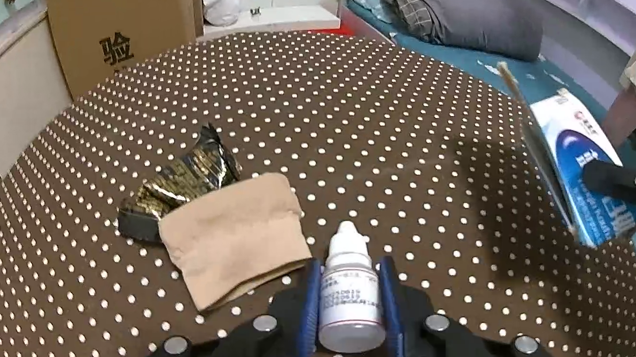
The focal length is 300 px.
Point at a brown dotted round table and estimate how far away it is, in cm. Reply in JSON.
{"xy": [346, 141], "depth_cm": 19.2}
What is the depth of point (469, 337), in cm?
6.8
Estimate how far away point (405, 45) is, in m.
1.048
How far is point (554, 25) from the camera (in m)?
1.313
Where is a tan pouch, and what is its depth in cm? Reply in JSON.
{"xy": [235, 232], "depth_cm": 12.0}
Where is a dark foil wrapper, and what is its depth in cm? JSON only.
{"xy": [187, 179], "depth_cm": 13.4}
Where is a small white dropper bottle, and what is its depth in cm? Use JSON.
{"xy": [351, 304], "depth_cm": 9.8}
